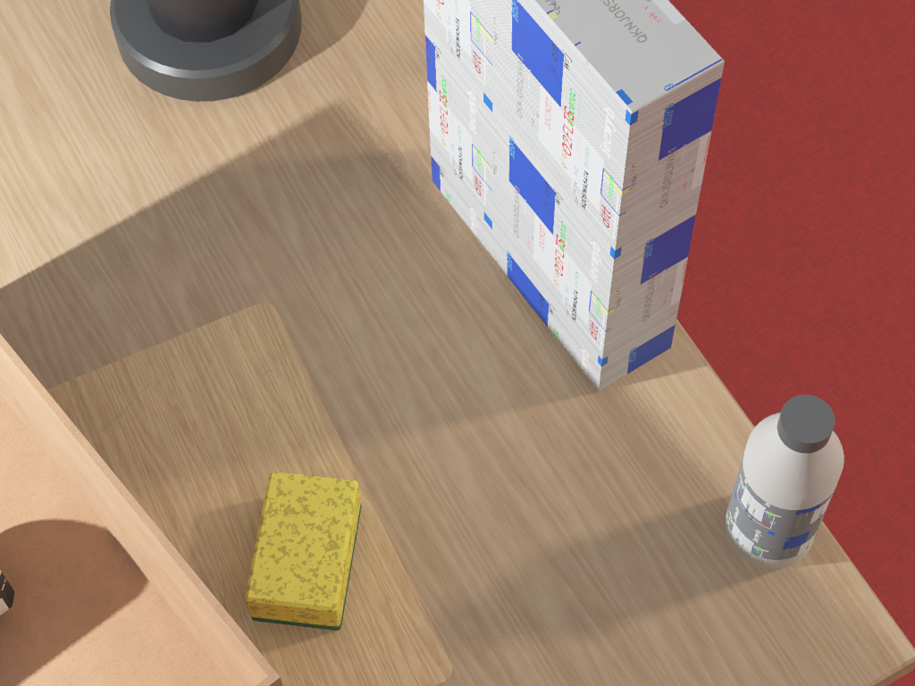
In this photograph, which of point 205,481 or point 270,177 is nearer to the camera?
point 205,481

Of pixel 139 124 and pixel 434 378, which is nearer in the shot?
pixel 434 378

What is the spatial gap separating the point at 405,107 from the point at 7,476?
15.04 inches

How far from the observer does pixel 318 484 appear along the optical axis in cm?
110.4

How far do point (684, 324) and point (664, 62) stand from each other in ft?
3.73

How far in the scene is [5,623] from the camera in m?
1.10

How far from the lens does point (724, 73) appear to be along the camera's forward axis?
2209 millimetres

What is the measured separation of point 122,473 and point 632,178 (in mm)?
399

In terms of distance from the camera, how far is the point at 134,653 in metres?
1.09

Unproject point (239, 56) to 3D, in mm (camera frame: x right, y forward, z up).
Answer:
(-153, 1268, 202)

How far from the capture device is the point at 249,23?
128.2cm

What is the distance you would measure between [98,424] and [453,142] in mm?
294

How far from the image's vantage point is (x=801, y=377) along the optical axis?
2005 millimetres

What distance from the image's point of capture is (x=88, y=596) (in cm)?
110.8

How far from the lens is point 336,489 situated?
3.618 ft

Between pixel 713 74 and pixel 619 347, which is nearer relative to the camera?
pixel 713 74

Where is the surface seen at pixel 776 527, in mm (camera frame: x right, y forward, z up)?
(187, 1058, -108)
